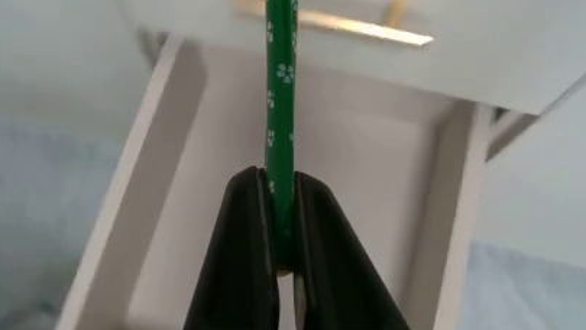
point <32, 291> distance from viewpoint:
89.8 cm
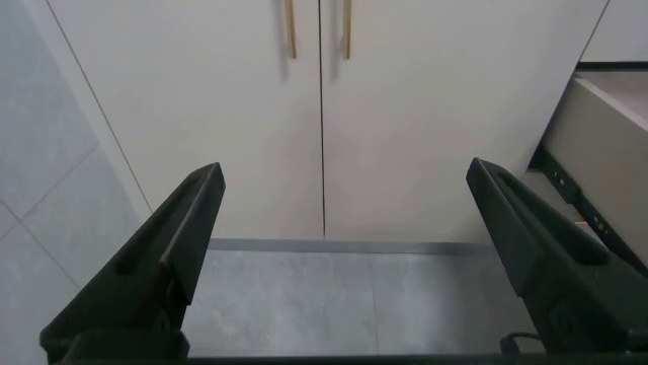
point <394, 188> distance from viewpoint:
68.0 cm
